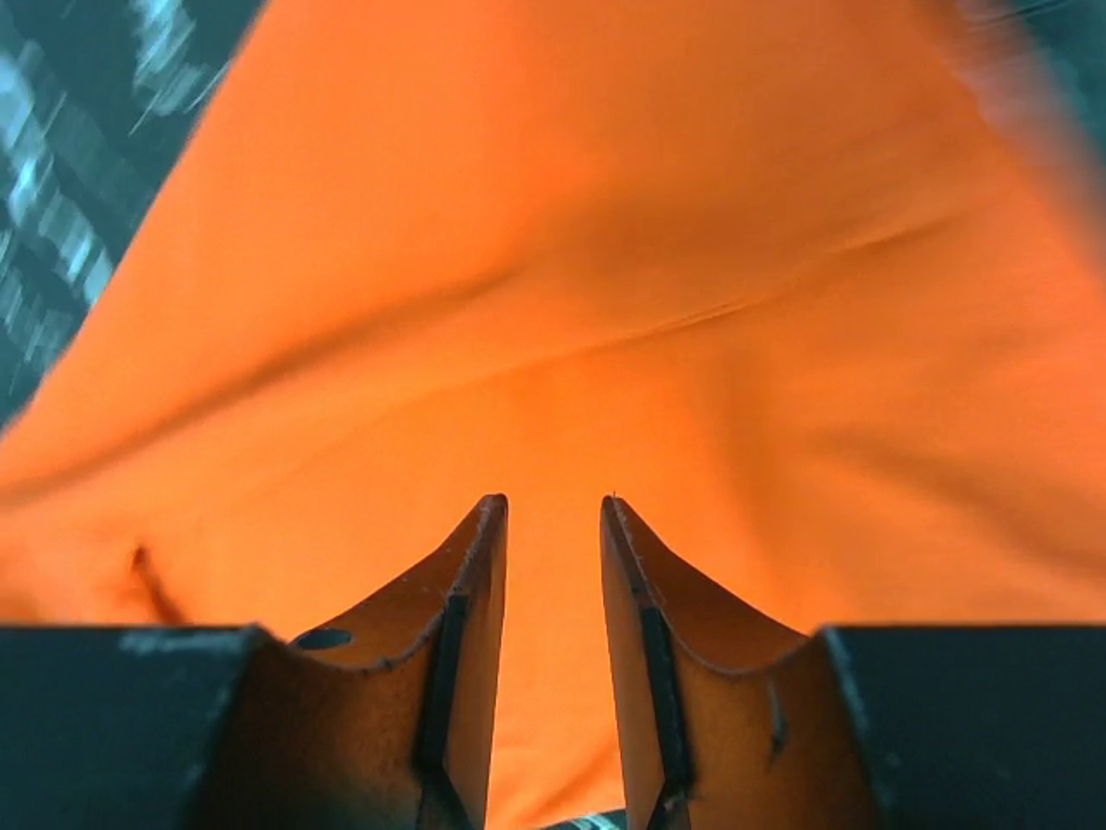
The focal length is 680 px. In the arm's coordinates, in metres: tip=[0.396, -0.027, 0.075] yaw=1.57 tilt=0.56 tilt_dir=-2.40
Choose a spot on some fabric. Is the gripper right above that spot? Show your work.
Fabric: at (712, 260)
Where the gripper would land: (636, 399)
Gap right in the image ≈ 0.019 m
Gap up in the image ≈ 0.043 m
Image right, in the arm's axes = (cos(yaw), sin(yaw)) = (cos(1.57), sin(1.57)) = (0.001, 1.000)
Image up, in the arm's axes = (-sin(yaw), cos(yaw)) = (-1.000, 0.001)
Move = gap right × image right + gap up × image up = 0.019 × (0.001, 1.000) + 0.043 × (-1.000, 0.001) = (-0.043, 0.019) m
New position = tip + move = (0.396, -0.027) + (-0.043, 0.019) = (0.353, -0.008) m
Length of the move = √((-0.043)² + 0.019²) = 0.047 m
Lined up (within 0.02 m)? 0.047 ≥ 0.02, so no
